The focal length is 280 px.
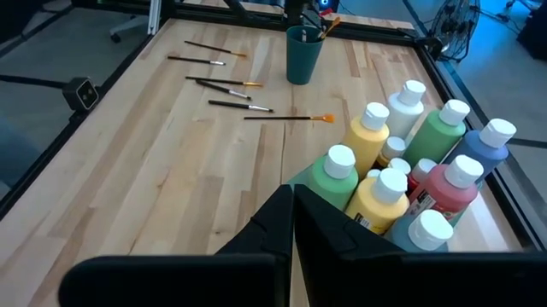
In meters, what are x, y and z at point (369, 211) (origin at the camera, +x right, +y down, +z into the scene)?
(0.092, 0.058, 0.263)

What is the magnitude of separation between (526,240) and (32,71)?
263.7 centimetres

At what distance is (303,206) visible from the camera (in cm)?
8.7

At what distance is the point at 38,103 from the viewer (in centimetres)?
173.2

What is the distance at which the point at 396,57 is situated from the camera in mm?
760

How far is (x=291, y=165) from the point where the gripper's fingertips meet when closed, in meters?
0.36

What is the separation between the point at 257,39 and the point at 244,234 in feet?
2.50

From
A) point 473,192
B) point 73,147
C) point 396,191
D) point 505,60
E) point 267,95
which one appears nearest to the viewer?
point 396,191

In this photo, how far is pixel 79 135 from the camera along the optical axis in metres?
0.47

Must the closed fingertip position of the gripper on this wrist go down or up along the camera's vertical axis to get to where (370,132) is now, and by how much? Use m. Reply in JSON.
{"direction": "up", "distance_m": 0.040}

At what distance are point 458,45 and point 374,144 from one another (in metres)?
2.81

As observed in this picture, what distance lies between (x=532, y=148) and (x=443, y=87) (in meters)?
1.80

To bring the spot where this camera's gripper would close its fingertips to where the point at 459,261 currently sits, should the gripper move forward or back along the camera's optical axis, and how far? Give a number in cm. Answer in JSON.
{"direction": "back", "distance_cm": 7.5}

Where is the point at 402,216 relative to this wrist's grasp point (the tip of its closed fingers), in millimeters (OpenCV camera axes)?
(114, 44, 155)

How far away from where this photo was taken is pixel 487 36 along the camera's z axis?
3.09 meters

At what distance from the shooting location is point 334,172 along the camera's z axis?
26.9cm

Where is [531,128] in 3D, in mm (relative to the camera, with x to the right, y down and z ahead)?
(1882, -162, 1995)

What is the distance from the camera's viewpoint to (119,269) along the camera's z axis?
0.03 meters

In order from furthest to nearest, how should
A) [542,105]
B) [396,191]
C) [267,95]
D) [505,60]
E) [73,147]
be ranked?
[505,60] > [542,105] > [267,95] > [73,147] > [396,191]

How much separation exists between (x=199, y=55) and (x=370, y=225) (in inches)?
22.64

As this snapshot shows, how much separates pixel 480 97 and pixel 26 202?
2.79 m

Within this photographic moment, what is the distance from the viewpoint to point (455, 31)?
2.34 metres

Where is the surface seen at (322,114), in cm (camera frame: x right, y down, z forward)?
(10.2, -7.3, 56.4)

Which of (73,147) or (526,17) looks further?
(526,17)

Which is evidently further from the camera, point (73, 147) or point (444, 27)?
point (444, 27)

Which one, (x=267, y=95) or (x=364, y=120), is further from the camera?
(x=267, y=95)

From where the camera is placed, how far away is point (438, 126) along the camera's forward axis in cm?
35.3
